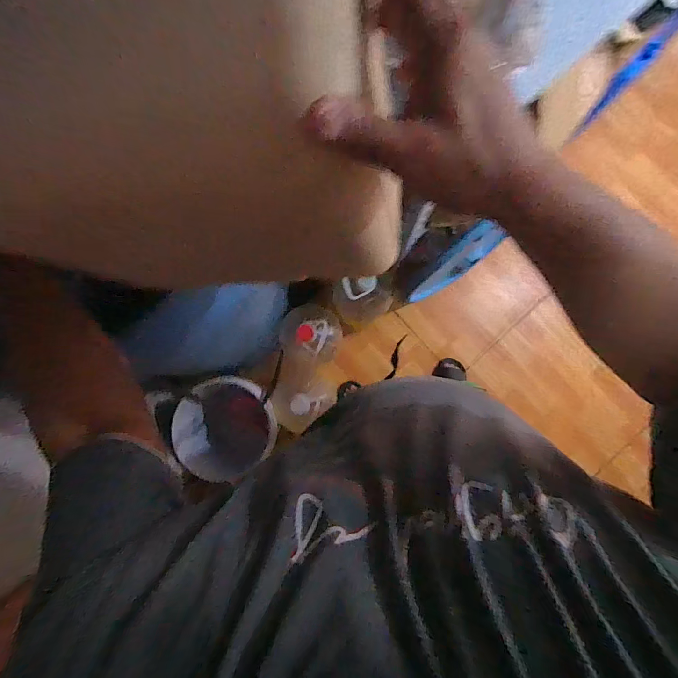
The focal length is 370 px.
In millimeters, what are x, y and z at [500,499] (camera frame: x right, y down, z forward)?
(101, 100, 232)

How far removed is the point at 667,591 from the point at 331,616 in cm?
15.1

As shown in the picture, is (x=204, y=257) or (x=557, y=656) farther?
(x=204, y=257)

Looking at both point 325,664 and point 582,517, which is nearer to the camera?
point 325,664

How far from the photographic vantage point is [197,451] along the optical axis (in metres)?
1.278

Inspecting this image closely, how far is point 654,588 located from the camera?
15.9 centimetres

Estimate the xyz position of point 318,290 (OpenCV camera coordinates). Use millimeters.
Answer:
(-81, -194, 1489)

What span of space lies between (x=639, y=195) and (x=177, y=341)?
6.470 feet

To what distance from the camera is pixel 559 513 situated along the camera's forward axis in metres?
0.211

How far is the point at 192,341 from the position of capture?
104.5 centimetres

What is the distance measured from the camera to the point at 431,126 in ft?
0.579

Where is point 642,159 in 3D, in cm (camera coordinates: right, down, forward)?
(129.3, -76.5, 158.4)

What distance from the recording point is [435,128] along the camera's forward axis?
177 mm

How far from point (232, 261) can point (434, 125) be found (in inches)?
30.96

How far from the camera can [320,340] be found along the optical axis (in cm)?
101.6

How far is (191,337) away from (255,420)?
0.534 meters

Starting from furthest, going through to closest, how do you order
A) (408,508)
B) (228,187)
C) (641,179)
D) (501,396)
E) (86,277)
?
(641,179), (501,396), (228,187), (86,277), (408,508)

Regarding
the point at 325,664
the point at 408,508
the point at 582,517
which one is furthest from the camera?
the point at 408,508

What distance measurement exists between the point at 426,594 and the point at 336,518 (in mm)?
80

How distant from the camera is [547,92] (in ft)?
2.055

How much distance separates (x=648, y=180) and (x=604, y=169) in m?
0.173

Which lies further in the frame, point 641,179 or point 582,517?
point 641,179

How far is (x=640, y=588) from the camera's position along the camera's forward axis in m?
0.161
